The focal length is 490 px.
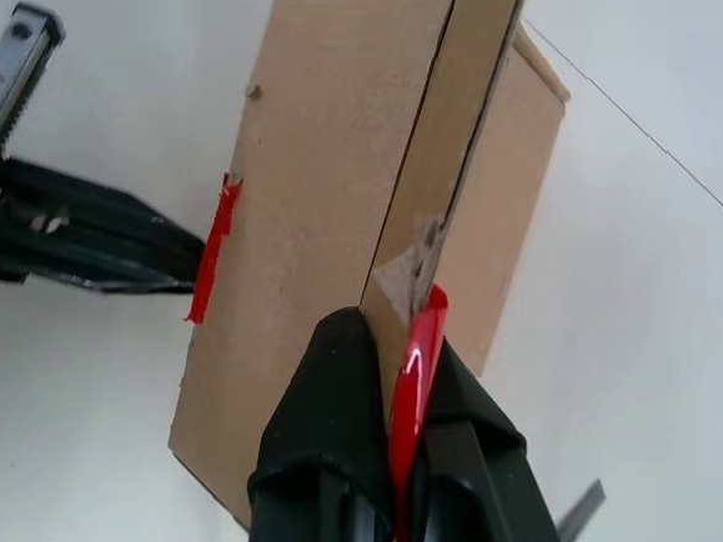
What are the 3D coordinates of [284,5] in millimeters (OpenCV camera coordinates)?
(-20, -69, 126)

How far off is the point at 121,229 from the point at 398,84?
0.307 feet

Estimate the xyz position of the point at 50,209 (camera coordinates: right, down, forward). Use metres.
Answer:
(-0.091, -0.018, 0.138)

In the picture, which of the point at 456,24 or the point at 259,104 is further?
the point at 259,104

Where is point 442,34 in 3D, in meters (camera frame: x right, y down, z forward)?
(0.014, -0.041, 0.086)

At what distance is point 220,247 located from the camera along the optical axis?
0.133 metres

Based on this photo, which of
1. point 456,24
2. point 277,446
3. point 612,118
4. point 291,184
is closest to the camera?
point 277,446

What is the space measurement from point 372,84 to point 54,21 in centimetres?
11.4

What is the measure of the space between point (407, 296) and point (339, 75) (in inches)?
2.42

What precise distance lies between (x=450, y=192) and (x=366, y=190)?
0.089 feet

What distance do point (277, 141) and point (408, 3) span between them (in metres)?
0.046

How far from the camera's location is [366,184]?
99 mm

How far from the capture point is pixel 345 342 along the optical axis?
0.075 meters

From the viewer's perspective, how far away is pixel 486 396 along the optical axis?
0.216 feet

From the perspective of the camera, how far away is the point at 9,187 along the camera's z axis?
0.444 feet

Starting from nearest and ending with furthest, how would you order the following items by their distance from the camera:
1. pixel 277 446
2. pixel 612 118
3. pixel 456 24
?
pixel 277 446 → pixel 456 24 → pixel 612 118

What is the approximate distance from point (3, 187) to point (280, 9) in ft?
0.306

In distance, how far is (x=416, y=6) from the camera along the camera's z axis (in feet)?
0.304

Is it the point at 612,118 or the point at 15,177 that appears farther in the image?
the point at 612,118

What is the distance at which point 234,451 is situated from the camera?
0.389ft

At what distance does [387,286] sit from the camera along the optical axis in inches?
3.19

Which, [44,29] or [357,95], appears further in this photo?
[44,29]

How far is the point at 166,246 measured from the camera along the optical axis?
0.145m
